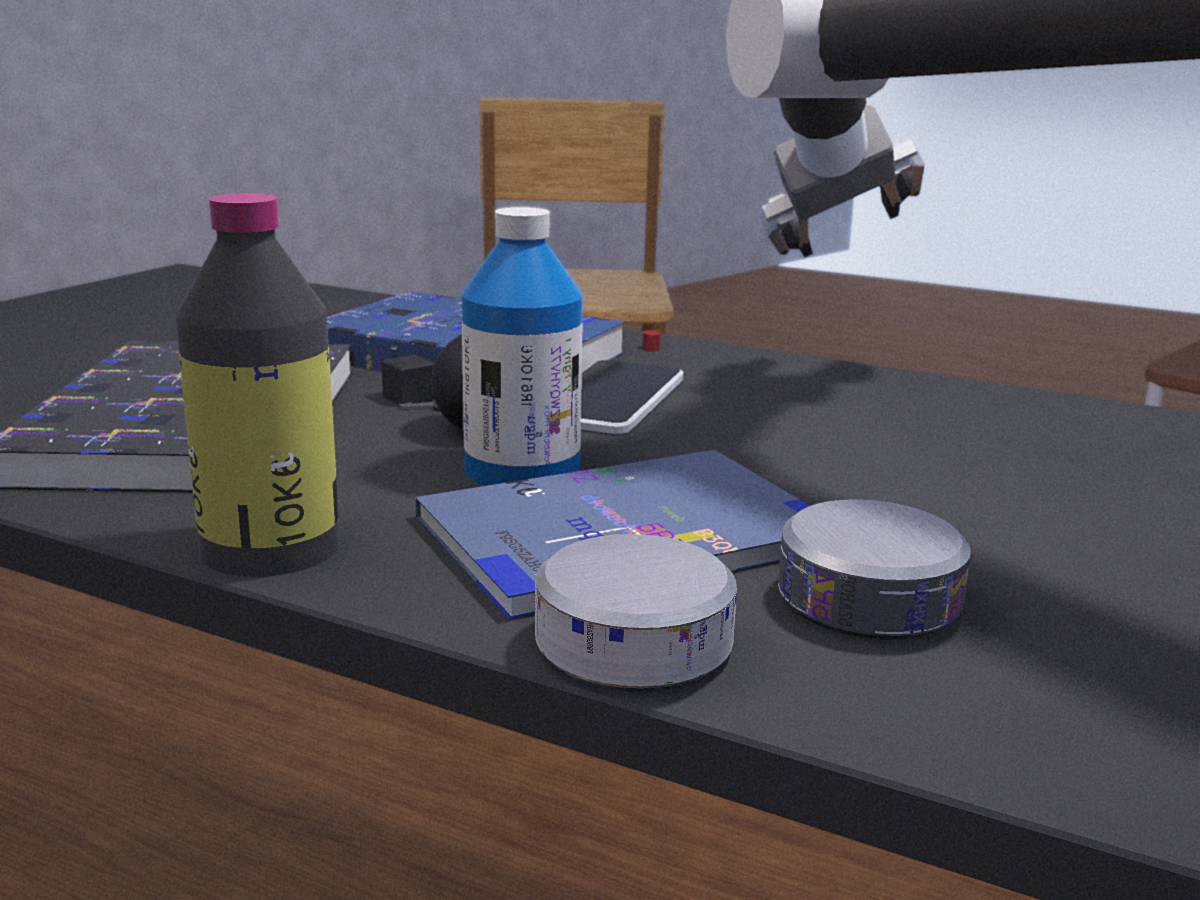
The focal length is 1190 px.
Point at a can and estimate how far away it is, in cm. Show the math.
Position in the image: (635, 612)
Opposite edges: (535, 613), (734, 613)
Size in the image = 734 − 535 = 199 px
Real size ≈ 8.1 cm
Depth = focal length × real size / size in the image = 1190 × 8.1 / 199 = 48.4 cm
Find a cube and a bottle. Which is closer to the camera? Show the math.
Cube: at (407, 379), depth ≈ 81.5 cm
Bottle: at (521, 357), depth ≈ 65.3 cm
Compare the depths: 65.3 < 81.5
Answer: bottle
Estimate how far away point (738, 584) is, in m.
0.57
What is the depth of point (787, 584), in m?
0.55
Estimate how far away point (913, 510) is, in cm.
57.3
